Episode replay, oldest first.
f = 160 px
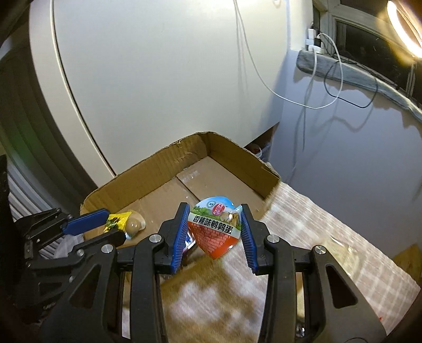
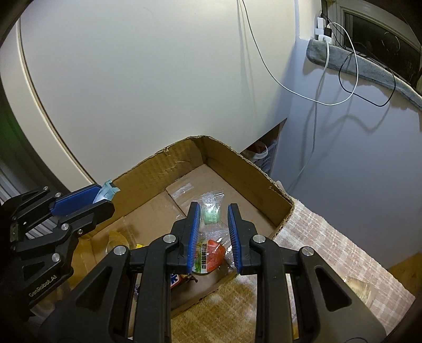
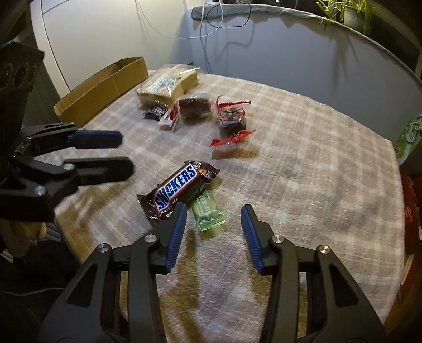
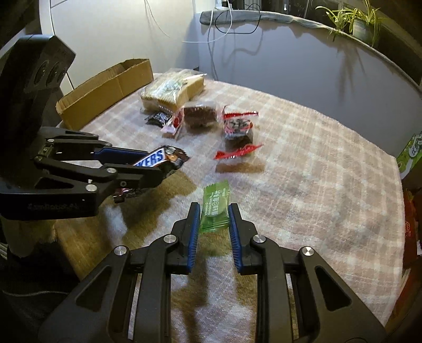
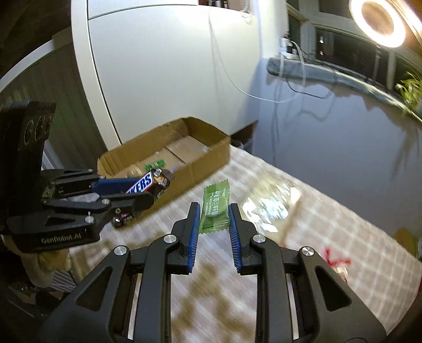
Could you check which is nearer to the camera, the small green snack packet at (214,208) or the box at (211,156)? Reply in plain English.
Comparing the small green snack packet at (214,208) with the box at (211,156), the nearer to the camera is the small green snack packet.
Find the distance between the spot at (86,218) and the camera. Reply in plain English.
The camera is separated from the spot at (86,218) by 84 millimeters.
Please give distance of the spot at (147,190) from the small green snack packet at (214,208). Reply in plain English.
The Euclidean distance from the spot at (147,190) to the small green snack packet at (214,208) measures 74 millimeters.
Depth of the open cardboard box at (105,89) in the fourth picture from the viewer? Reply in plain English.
Measured from the camera, the open cardboard box at (105,89) in the fourth picture is 270 millimeters away.
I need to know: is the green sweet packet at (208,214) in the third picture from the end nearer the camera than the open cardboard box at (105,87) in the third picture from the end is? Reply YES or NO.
YES.
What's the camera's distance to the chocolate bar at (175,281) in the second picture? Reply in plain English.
Along the camera's viewing axis, the chocolate bar at (175,281) in the second picture is 135 millimeters out.
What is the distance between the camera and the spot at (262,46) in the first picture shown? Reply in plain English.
The spot at (262,46) in the first picture shown appears at a camera distance of 344 millimeters.
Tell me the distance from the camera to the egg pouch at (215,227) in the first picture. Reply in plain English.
Relative to the camera, the egg pouch at (215,227) in the first picture sits at a depth of 101 millimeters.
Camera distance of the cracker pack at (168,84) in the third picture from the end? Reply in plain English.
Measured from the camera, the cracker pack at (168,84) in the third picture from the end is 246 millimeters away.
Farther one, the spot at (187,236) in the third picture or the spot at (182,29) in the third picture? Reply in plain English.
Of the spot at (187,236) in the third picture and the spot at (182,29) in the third picture, the more remote from the camera is the spot at (182,29) in the third picture.
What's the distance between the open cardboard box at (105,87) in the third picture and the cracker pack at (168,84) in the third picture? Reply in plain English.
The Euclidean distance from the open cardboard box at (105,87) in the third picture to the cracker pack at (168,84) in the third picture measures 172 millimeters.
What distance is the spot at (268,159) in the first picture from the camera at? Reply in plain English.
The range from the camera to the spot at (268,159) in the first picture is 815 millimeters.
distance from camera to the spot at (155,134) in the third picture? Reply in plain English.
The spot at (155,134) in the third picture is at a depth of 222 millimeters.
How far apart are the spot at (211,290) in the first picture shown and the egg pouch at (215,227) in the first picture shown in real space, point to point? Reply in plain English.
The distance from the spot at (211,290) in the first picture shown to the egg pouch at (215,227) in the first picture shown is 127 millimeters.
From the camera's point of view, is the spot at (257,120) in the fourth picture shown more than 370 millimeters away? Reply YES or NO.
NO.
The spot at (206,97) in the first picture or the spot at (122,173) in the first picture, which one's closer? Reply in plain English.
Comparing the spot at (122,173) in the first picture with the spot at (206,97) in the first picture, the nearer to the camera is the spot at (122,173) in the first picture.
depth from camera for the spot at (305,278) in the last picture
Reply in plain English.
The spot at (305,278) in the last picture sits 49 millimeters from the camera.
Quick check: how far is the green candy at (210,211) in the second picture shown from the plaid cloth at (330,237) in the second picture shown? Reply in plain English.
Measured in 3D, the distance from the green candy at (210,211) in the second picture shown to the plaid cloth at (330,237) in the second picture shown is 173 millimeters.
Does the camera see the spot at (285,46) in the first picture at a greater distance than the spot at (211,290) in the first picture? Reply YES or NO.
YES.
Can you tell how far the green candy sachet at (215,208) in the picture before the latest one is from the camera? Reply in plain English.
The green candy sachet at (215,208) in the picture before the latest one is at a depth of 118 millimeters.
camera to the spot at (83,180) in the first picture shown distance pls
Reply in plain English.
The spot at (83,180) in the first picture shown is at a depth of 325 millimeters.
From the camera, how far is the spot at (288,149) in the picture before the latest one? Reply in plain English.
The spot at (288,149) in the picture before the latest one appears at a camera distance of 192 millimeters.
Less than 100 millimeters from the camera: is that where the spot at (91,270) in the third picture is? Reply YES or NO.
YES.
